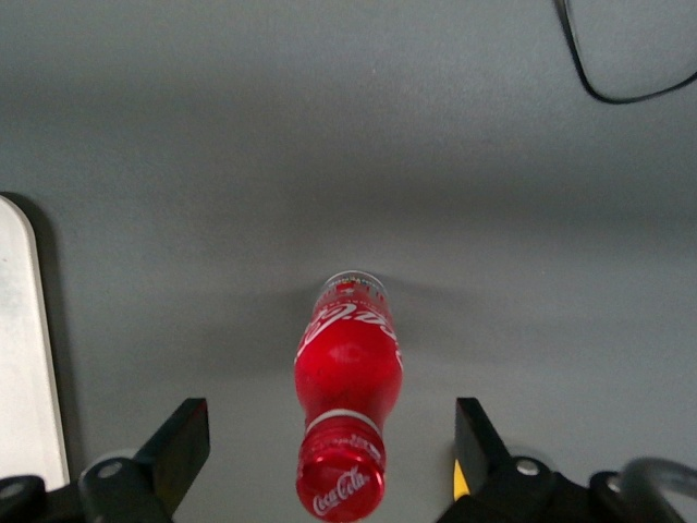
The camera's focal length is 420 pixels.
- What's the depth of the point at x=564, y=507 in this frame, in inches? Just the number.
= 3.5
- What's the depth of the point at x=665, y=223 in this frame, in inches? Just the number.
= 11.2
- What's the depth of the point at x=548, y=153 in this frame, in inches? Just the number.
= 10.9
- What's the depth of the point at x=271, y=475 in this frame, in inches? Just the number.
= 12.9
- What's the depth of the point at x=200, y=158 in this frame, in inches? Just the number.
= 11.1
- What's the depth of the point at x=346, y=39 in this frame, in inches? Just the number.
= 10.4
